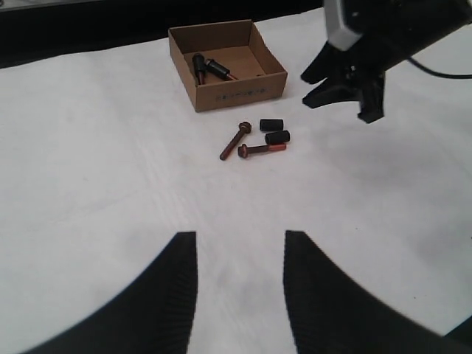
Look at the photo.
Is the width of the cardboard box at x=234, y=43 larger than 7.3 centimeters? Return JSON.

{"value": true}

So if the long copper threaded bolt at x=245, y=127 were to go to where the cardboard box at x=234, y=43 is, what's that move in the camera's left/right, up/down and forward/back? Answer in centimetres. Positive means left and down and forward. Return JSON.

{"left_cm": 1.5, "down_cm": -15.6, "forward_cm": 12.0}

